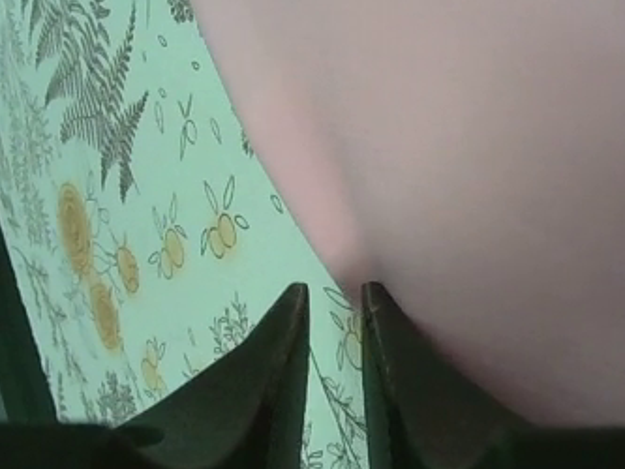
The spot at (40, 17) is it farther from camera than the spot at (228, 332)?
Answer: yes
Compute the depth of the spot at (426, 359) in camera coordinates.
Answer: Maybe 103mm.
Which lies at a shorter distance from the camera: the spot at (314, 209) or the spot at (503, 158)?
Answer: The nearer one is the spot at (503, 158).
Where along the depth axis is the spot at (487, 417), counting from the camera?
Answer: 82mm.
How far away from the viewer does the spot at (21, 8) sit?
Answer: Maybe 326mm.
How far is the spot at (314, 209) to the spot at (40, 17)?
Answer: Somewhere around 201mm.
